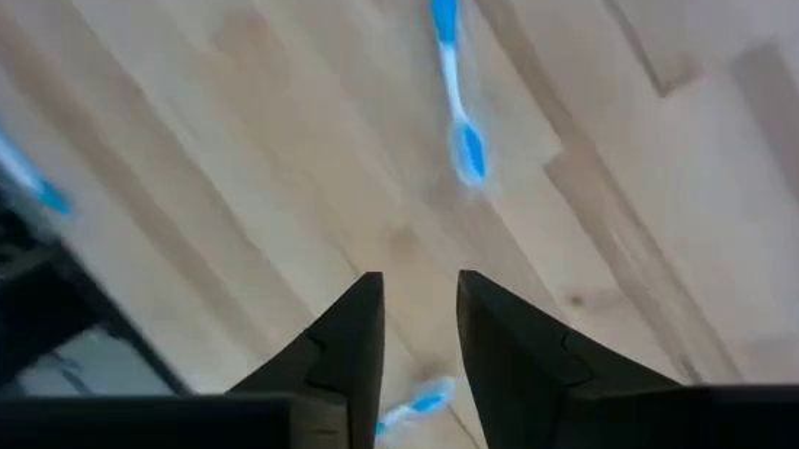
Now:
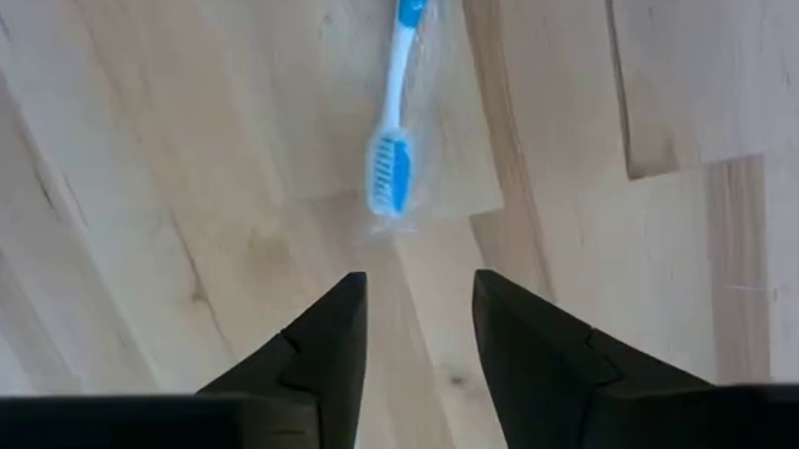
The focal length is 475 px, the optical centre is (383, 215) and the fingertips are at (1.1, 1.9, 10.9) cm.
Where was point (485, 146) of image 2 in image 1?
[533, 105]
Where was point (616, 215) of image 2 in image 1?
[662, 129]
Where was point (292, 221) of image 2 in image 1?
[411, 210]
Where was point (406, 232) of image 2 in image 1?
[495, 191]
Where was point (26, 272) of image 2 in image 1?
[237, 289]
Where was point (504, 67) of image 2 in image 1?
[527, 45]
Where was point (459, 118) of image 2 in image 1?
[505, 95]
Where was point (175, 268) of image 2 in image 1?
[341, 270]
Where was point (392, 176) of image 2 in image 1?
[470, 153]
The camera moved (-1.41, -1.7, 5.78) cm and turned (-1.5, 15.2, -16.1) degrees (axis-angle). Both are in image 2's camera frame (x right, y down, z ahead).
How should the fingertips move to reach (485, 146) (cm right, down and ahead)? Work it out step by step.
In image 1: (533, 105)
Lens distortion: small
Corrected for the turn = (533, 105) rotated by (1.5, -15.2, 16.1) degrees = (429, 125)
Disparity in x = 429 − 485 = -56 px
Pixels from centre = 429 − 383 = 46 px
Depth = (focal length × move right − pixels from centre × move ahead) ÷ disparity = (475 × (-1.41) − 46 × 5.78) ÷ (-56) = (-669.75 − 265.88) ÷ (-56) = -935.63 ÷ (-56) = 16.7 cm
Right of the camera = (x − centre x) × depth ÷ focal length = (485 − 383) × 16.7 ÷ 475 = 3.6 cm
Down from the camera = (y − centre y) × depth ÷ focal length = (146 − 215) × 16.7 ÷ 475 = -2.4 cm
From the fingertips = (right, down, depth) − fingertips = (3.6, -2.4, 16.7) − (1.1, 1.9, 10.9) = (2.5, -4.3, 5.8) cm
Would the fingertips close on that exact spot? no
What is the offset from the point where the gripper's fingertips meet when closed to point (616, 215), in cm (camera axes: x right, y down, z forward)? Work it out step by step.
In image 1: (662, 129)
Lens distortion: small
Corrected for the turn = (662, 129) rotated by (1.5, -15.2, 16.1) degrees = (527, 182)
Disparity in x = 527 − 616 = -89 px
Pixels from centre = 527 − 383 = 144 px
Depth = (focal length × move right − pixels from centre × move ahead) ÷ disparity = (475 × (-1.41) − 144 × 5.78) ÷ (-89) = (-669.75 − 832.32) ÷ (-89) = -1502.07 ÷ (-89) = 16.9 cm
Right of the camera = (x − centre x) × depth ÷ focal length = (616 − 383) × 16.9 ÷ 475 = 8.3 cm
Down from the camera = (y − centre y) × depth ÷ focal length = (215 − 215) × 16.9 ÷ 475 = 0.0 cm
From the fingertips = (right, down, depth) − fingertips = (8.3, 0.0, 16.9) − (1.1, 1.9, 10.9) = (7.2, -1.9, 6.0) cm
Would the fingertips close on that exact spot? no
